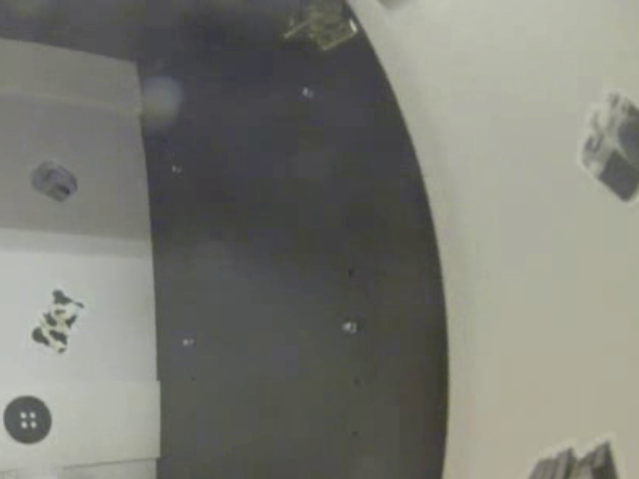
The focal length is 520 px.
Distance from camera to the spot at (53,59) minus distance to the spot at (78,283): what is it? Round it.
Answer: 6 cm
Depth of the spot at (401,478) from the viewer? Round it.
Answer: 24 cm
Let me know whether the spot at (462,267) is farther from the camera than 10 cm. Return a boolean.
Answer: True
Tell me how far into the scene the spot at (76,181) sits, measured from the camera. Round it.
Answer: 41 cm
The spot at (455,259) is how far from the camera? Round it.
Answer: 25 cm
